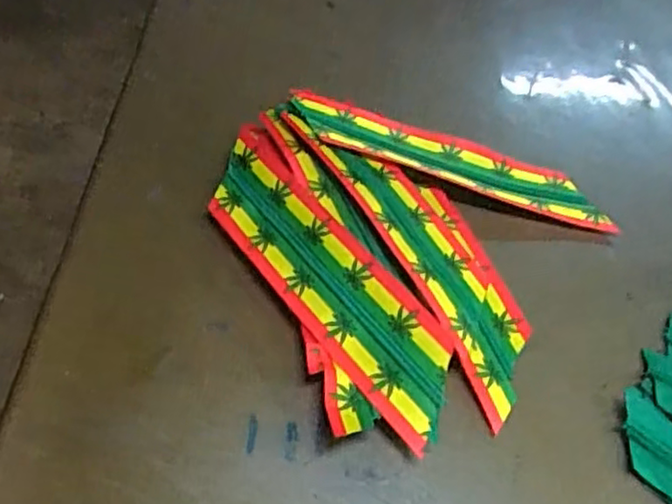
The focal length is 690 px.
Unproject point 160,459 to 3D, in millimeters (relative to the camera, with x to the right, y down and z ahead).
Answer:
(-74, 87, 288)

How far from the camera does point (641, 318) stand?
351 mm

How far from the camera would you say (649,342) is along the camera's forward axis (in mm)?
343

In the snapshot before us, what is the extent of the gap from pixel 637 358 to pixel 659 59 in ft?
1.21

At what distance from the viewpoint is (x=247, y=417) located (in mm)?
301

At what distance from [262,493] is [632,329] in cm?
20.0

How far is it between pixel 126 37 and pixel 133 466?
300 millimetres

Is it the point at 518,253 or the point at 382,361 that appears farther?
the point at 518,253

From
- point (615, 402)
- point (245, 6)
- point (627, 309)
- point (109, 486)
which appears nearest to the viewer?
point (109, 486)

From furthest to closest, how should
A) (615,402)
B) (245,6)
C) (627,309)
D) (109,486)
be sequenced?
(245,6) → (627,309) → (615,402) → (109,486)

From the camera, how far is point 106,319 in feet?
1.10

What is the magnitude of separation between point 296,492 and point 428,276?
114 mm

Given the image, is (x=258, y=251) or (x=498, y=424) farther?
(x=258, y=251)

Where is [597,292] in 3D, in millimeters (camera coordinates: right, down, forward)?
(137, 21, 361)

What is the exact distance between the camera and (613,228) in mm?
384

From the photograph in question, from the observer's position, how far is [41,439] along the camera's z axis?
0.954 ft

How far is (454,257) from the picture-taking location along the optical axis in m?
0.35

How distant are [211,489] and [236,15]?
434 mm

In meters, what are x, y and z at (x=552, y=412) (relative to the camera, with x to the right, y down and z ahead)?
(0.100, 0.074, 0.317)

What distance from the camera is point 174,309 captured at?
0.34 metres

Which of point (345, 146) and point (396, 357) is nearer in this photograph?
point (396, 357)

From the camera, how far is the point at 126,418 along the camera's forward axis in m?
0.30

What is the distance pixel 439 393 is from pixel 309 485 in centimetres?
6.7
